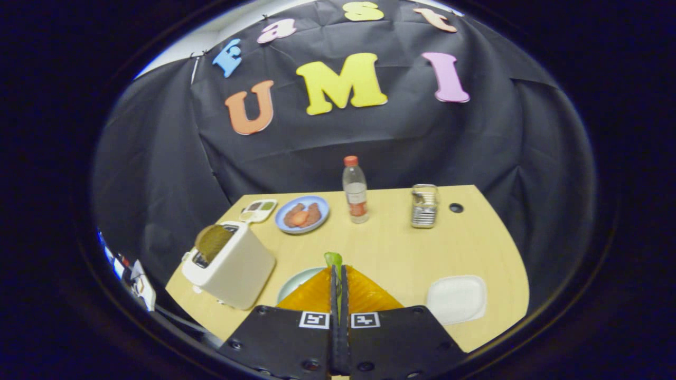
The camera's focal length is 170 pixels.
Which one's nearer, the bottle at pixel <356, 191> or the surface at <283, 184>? the bottle at pixel <356, 191>
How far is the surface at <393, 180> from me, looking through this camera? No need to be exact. approx. 803mm
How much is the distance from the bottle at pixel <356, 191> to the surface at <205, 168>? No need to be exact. approx. 961mm
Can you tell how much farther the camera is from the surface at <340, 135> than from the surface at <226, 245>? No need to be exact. approx. 454mm
